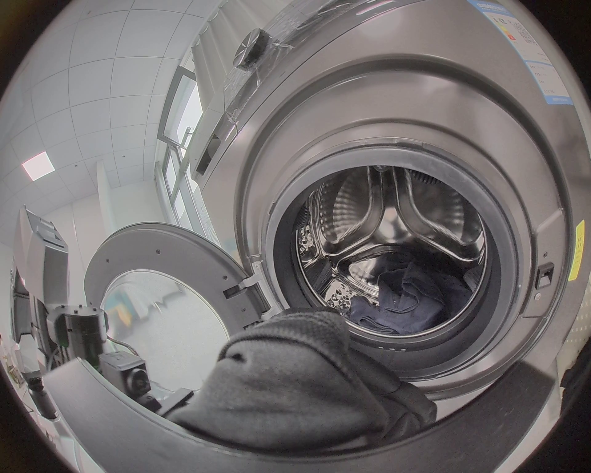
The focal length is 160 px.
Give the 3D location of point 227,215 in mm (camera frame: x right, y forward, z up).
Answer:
(-127, 283, 38)

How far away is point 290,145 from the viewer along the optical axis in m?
0.163

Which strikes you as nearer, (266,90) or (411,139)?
(411,139)

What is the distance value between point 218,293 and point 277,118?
0.272m

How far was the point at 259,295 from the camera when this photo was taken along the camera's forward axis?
291mm

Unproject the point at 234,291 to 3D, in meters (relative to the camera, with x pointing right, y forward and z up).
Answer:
(-0.107, 0.260, -0.096)

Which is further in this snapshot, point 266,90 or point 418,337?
point 418,337

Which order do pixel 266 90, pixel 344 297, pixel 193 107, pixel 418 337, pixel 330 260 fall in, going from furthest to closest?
1. pixel 193 107
2. pixel 330 260
3. pixel 344 297
4. pixel 418 337
5. pixel 266 90

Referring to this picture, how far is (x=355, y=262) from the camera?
1.627 ft

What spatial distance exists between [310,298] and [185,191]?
288.5cm

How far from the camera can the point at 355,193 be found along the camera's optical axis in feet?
1.387

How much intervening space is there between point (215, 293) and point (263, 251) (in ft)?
0.376

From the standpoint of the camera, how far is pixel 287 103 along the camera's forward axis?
13.5 cm

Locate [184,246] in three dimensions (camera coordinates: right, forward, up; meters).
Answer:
(-0.188, 0.237, -0.017)

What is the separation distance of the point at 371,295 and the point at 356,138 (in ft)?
1.601

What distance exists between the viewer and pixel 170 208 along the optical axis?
9.637 ft

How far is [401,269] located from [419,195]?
203 mm

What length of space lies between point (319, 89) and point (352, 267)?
49.3 centimetres

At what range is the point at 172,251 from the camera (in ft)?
0.755

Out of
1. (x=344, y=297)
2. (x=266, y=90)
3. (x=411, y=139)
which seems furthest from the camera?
(x=344, y=297)

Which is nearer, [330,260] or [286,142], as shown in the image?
[286,142]

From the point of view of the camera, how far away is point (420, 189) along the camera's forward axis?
31.1cm

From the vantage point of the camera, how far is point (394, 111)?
93mm
